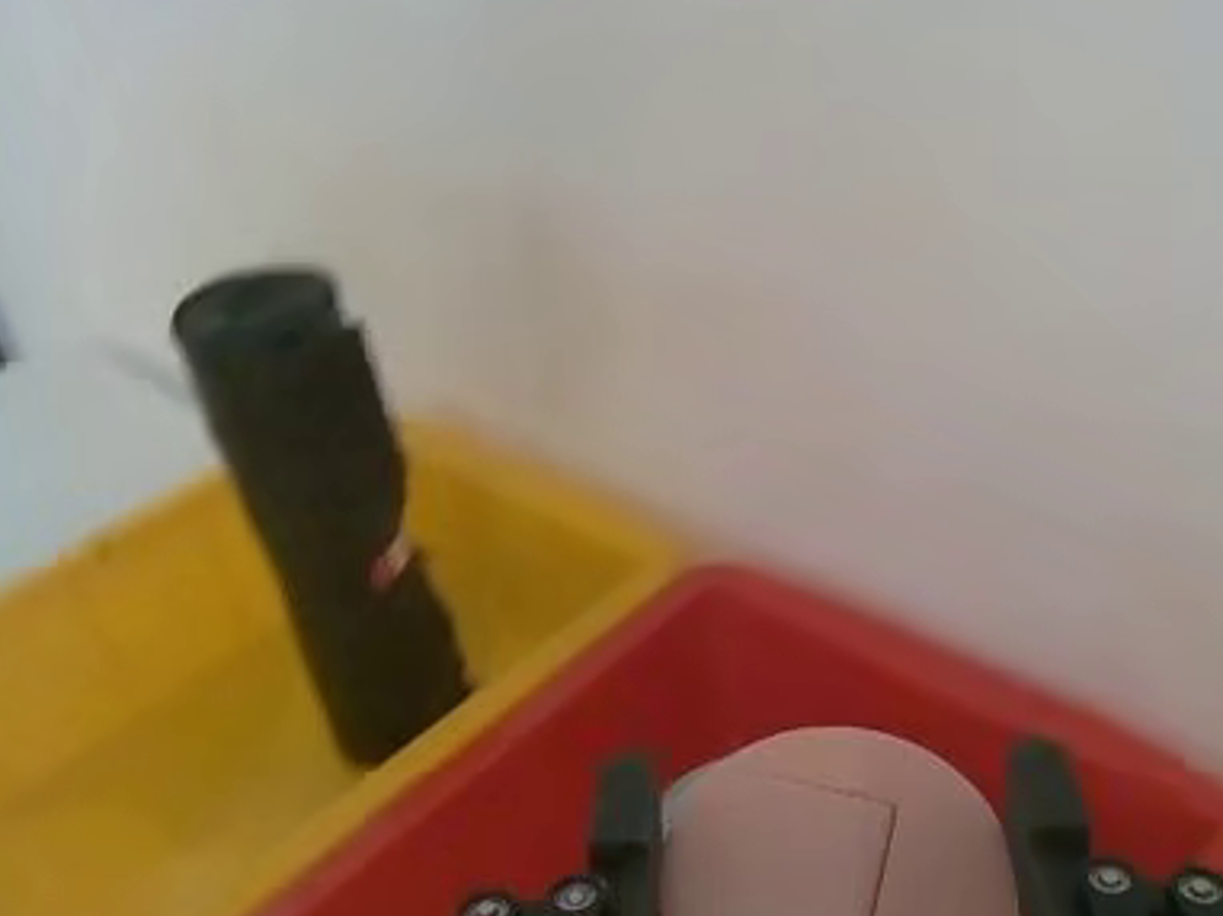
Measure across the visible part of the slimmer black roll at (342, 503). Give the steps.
Physical size ≈ 3.8 cm
Endpoints: (259, 536), (405, 479)
Size in pixels = √((405 − 259)² + (536 − 479)²) = 157 px
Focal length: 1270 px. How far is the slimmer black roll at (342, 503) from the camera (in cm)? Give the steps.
Distance from the camera = focal length × physical size / size in pixels = 1270 × 3.8 / 157 = 30.7 cm
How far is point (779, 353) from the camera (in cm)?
32.8
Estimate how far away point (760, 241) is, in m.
0.31
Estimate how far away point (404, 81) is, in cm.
37.1
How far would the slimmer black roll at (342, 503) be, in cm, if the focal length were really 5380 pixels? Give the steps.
Distance from the camera = focal length × physical size / size in pixels = 5380 × 3.8 / 157 = 130.2 cm
